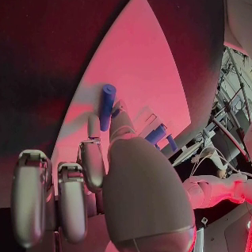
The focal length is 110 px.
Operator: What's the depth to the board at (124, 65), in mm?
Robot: Estimated at 107 mm.
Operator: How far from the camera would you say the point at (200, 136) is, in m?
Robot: Roughly 1.436 m.
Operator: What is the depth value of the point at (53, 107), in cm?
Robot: It's about 9.8 cm away.
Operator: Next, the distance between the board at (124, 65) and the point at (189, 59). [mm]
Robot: Roughly 115 mm.
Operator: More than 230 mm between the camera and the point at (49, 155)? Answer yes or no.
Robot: no
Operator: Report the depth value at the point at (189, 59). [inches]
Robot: About 5.8 in.
